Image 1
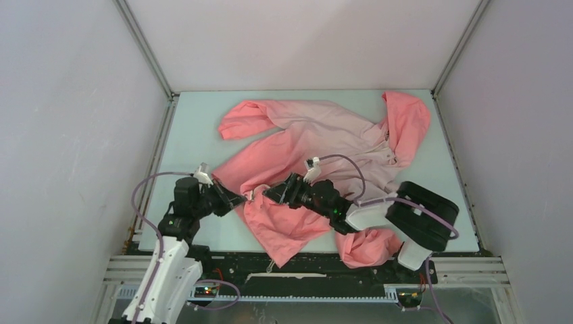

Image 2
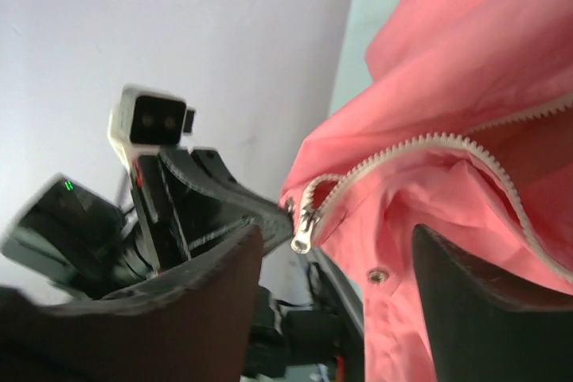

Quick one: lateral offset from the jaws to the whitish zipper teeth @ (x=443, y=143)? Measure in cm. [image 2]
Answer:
5.2 centimeters to the right
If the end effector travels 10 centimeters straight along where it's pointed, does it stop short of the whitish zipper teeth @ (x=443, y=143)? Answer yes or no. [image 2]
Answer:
no
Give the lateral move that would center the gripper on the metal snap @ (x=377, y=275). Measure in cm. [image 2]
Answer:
2.2 centimeters to the right
